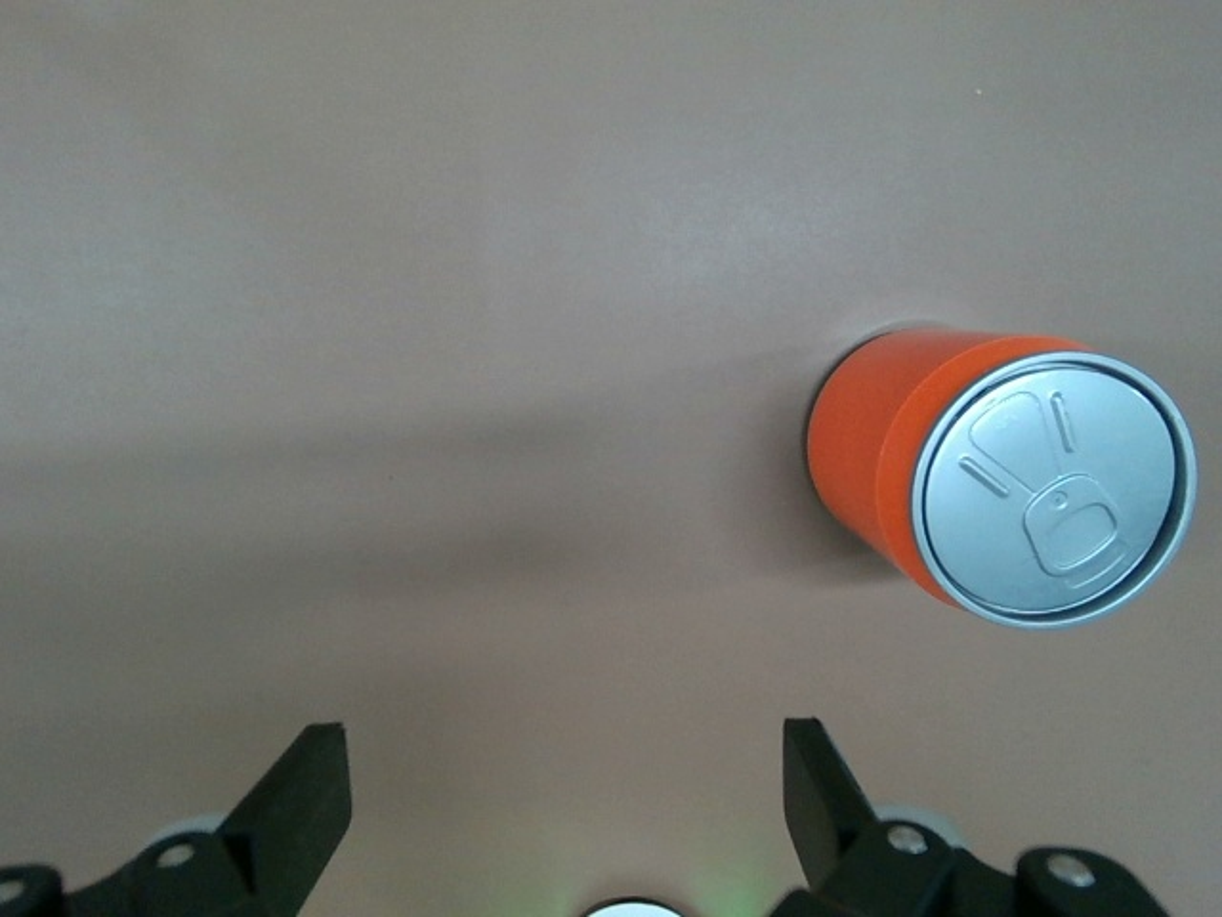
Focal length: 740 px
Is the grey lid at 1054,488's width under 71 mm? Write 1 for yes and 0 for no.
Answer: 0
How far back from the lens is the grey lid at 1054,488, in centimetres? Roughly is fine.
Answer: 43 cm.
